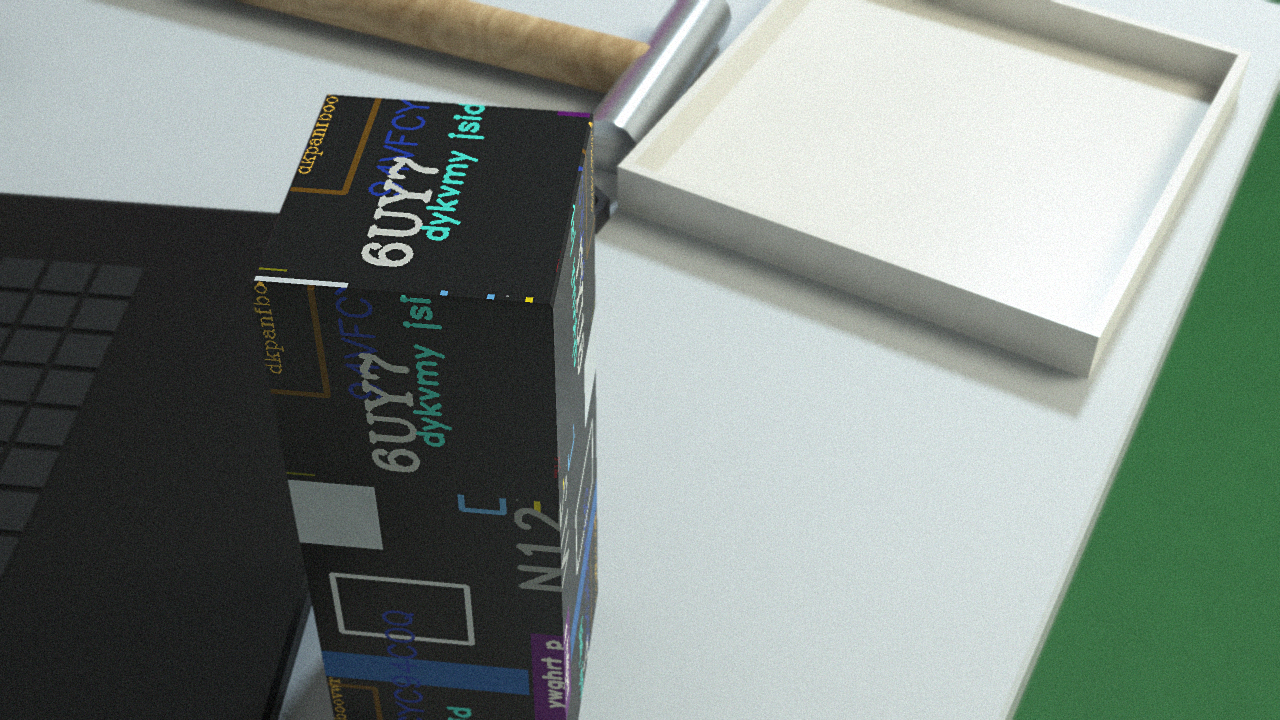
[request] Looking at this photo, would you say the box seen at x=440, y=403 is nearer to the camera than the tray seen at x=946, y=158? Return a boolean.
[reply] true
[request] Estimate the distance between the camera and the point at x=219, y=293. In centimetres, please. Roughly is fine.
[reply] 64 cm
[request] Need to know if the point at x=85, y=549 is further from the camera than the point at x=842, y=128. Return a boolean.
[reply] false
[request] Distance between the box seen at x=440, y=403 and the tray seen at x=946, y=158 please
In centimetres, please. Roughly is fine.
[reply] 38 cm
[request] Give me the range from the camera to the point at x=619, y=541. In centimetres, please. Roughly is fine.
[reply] 58 cm
